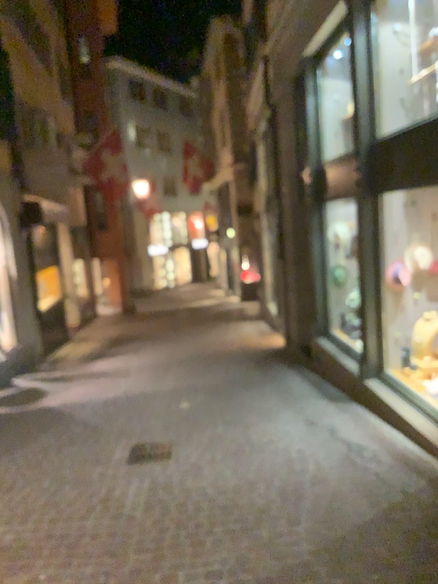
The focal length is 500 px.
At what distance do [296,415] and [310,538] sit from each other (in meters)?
2.14

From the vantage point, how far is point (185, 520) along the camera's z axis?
3.07 metres

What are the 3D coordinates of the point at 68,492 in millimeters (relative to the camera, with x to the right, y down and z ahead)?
(-1073, 1486, 3590)

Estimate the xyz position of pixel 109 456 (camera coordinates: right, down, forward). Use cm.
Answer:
(-91, 144, 422)

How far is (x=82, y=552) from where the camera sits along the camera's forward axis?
284cm

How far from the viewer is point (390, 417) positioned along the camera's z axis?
4.45 meters

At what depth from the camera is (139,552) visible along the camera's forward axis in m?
2.79

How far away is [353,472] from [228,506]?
0.94 m

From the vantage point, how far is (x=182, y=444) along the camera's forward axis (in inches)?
171

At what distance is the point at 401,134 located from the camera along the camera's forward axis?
13.3 feet

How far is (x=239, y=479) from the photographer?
140 inches

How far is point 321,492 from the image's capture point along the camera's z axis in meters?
3.23

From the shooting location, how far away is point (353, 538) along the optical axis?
106 inches

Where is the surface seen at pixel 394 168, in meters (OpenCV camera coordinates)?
(1.48, -0.98, 4.18)
